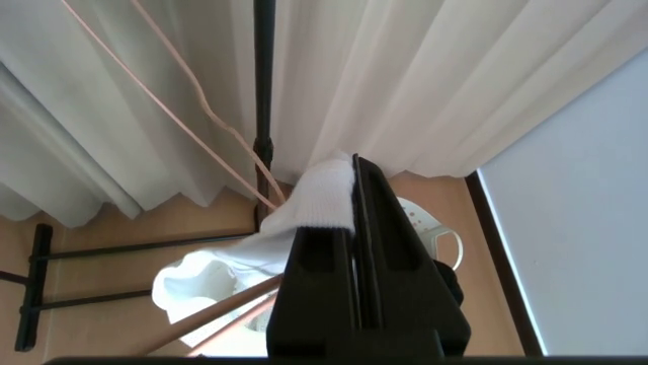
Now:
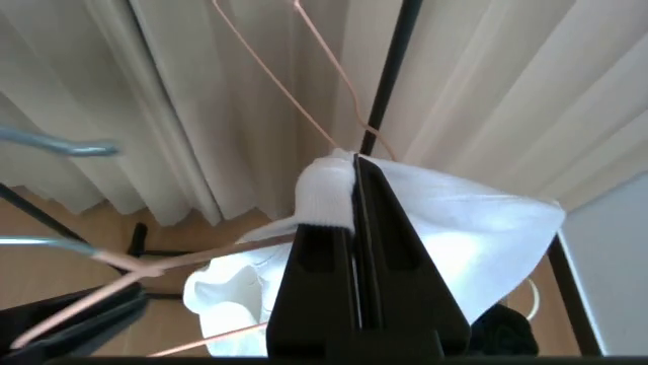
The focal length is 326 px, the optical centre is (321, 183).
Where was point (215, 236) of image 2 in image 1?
[136, 229]
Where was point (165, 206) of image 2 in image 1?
[66, 205]
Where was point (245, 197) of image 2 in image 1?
[162, 183]
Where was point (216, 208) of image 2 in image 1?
[130, 200]
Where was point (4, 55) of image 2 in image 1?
out of view
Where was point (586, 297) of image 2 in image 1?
[505, 237]
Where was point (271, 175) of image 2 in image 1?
[184, 159]
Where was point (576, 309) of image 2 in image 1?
[497, 249]
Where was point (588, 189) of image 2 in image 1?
[502, 139]
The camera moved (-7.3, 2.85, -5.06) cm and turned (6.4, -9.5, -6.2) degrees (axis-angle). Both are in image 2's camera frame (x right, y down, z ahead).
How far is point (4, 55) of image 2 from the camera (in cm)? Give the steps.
Same point in image 1: out of view, so can't triangulate
Depth ≈ 62.6 cm
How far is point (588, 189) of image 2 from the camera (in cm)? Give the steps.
Same point in image 1: (502, 139)
Lens distortion: small
Without the rotation = (502, 139) rotated by (-6.4, 9.5, 6.2) degrees = (581, 198)
Shift in y = 198 − 189 = 9 px, too small to triangulate
Depth ≈ 116.3 cm
